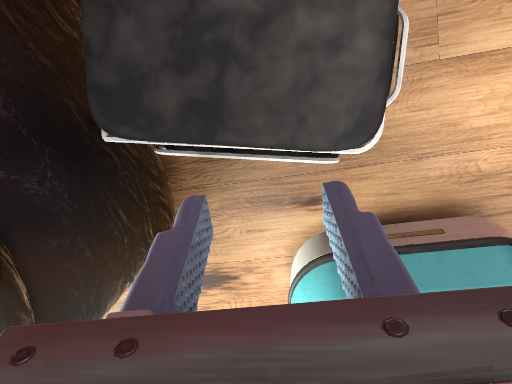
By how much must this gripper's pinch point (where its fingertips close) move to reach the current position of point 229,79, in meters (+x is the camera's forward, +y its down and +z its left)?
(0.244, -0.132, 0.034)

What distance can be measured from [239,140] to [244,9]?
5.46 inches

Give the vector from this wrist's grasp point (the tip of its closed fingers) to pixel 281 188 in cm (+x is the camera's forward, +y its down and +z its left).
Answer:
(66.1, -1.5, -5.3)

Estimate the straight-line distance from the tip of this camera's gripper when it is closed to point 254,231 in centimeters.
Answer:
69.9

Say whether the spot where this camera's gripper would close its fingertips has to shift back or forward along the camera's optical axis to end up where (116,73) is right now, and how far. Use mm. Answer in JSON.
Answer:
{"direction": "forward", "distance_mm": 259}

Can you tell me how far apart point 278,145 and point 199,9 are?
0.169 m

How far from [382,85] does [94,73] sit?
32.6cm

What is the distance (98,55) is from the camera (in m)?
0.422

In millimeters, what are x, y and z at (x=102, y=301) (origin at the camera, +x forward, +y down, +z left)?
(478, 142, 200)

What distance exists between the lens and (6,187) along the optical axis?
39.1 centimetres

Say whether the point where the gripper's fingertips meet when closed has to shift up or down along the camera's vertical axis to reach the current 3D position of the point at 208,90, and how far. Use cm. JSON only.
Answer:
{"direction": "up", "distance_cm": 12.1}

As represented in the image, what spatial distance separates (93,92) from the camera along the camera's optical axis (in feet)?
1.425

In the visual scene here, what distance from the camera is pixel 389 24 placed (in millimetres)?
377

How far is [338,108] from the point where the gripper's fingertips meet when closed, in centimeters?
26.9

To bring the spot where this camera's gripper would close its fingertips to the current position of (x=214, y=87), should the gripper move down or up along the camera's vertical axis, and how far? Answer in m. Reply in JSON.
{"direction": "up", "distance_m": 0.124}

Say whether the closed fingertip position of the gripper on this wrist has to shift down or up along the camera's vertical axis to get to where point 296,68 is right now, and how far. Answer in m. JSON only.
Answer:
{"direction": "up", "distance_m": 0.140}

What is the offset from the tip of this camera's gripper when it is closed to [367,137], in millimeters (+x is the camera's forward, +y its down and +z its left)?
(244, -68, -119)

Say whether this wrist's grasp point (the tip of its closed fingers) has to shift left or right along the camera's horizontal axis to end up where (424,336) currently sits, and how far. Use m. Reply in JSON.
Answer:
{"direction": "right", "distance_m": 0.025}

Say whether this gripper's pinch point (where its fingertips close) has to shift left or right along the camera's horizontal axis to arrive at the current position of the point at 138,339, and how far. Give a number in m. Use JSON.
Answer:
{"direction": "left", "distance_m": 0.027}

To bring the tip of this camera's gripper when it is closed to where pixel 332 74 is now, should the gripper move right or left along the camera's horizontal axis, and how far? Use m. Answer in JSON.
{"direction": "right", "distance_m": 0.077}
